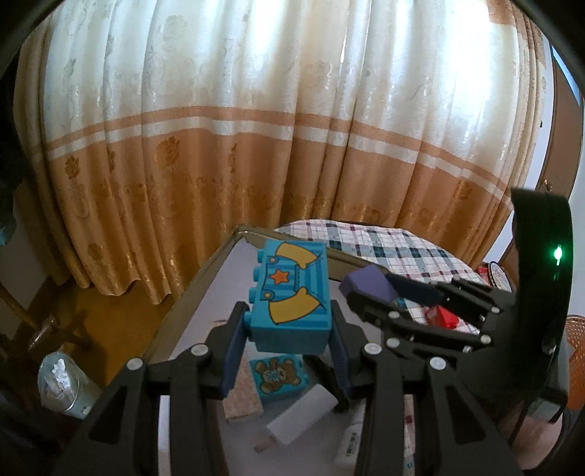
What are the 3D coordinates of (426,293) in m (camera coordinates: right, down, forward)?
(0.113, 0.034, 0.151)

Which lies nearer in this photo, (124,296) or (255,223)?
(255,223)

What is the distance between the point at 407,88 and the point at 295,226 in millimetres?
437

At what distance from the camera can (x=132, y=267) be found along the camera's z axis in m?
0.81

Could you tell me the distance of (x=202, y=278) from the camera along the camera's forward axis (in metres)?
0.21

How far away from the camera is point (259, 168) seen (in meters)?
0.55

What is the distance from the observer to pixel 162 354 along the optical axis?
0.500 ft

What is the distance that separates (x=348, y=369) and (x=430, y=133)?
633 mm

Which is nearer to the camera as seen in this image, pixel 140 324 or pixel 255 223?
pixel 255 223

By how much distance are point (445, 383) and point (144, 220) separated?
77.1cm

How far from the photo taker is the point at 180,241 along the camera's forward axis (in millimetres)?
668

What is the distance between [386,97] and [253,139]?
0.35m

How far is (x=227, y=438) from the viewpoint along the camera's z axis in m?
0.12

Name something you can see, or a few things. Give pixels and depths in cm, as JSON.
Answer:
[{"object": "teal toy brick", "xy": [290, 297], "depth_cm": 11.0}, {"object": "purple block", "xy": [367, 282], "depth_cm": 17.1}, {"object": "tray", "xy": [205, 271], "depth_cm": 21.2}, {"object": "white box", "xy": [303, 413], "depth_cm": 12.1}, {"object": "speckled block", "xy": [242, 399], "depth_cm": 12.1}, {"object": "bear-print block", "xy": [276, 377], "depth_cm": 14.8}]

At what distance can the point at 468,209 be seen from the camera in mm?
616

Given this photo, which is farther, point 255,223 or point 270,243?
point 255,223

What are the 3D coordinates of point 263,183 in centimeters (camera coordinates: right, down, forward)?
(-6.0, -17.3, 56.4)

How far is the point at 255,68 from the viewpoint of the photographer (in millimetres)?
410
